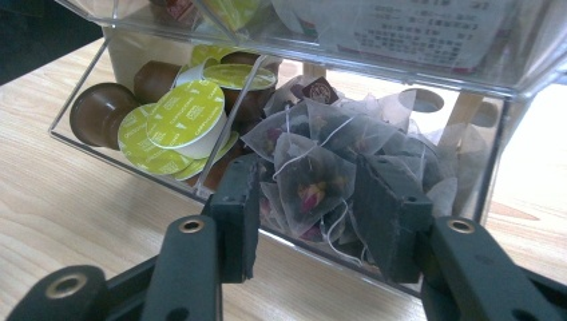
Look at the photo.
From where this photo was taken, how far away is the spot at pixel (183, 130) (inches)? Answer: 6.7 in
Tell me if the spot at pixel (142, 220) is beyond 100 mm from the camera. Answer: Yes
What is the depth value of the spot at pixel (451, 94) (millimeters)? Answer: 336 mm
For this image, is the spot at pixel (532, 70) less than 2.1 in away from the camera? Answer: No
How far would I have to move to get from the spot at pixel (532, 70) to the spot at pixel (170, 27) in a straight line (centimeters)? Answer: 18.3 cm
